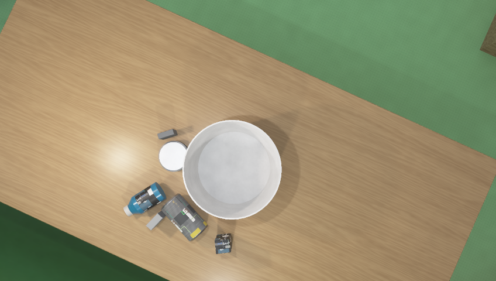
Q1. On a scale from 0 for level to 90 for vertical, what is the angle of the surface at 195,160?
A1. 81 degrees

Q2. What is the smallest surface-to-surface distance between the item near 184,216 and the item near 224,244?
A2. 3.6 cm

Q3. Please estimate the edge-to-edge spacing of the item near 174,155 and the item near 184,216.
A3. 6.0 cm

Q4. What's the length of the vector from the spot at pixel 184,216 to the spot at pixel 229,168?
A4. 18.0 cm

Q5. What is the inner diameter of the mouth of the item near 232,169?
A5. 23.6 cm

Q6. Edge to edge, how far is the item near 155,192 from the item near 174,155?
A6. 4.4 cm

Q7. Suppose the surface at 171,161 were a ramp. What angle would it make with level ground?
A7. 0 degrees

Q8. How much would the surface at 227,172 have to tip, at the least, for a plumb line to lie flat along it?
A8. 90 degrees

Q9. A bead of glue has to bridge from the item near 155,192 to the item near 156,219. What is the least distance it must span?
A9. 2.1 cm

